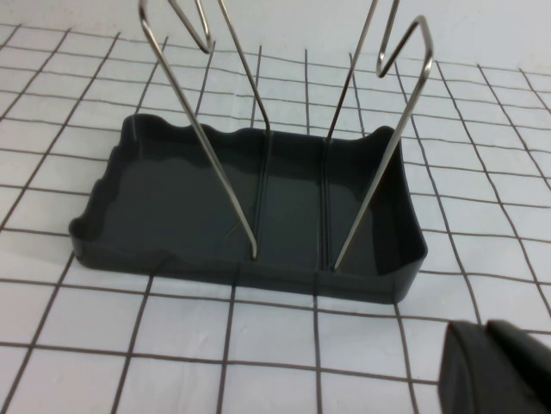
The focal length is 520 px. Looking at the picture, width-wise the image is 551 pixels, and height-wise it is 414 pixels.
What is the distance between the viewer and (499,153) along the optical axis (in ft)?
1.492

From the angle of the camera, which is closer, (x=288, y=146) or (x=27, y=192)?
(x=27, y=192)

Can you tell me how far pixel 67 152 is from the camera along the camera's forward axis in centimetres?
39.4

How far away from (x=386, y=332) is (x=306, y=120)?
0.756 feet

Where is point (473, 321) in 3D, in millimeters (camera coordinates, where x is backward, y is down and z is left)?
(-312, 60, -121)

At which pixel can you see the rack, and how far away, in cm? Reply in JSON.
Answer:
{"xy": [259, 216], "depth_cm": 35.9}

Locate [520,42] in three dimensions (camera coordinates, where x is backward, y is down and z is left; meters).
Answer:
(-0.568, -0.194, -0.272)

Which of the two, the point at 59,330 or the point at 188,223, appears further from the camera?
the point at 188,223

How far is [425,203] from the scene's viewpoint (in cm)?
39.0

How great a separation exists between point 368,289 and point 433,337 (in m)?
0.046

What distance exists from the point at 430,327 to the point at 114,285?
185 millimetres

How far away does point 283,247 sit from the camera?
339 millimetres

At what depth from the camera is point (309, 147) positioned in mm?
410

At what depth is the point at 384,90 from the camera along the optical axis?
522mm

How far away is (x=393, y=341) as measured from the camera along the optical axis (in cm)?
29.3

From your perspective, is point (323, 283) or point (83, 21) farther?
point (83, 21)

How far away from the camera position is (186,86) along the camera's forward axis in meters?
0.487

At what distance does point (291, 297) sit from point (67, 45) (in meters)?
0.380
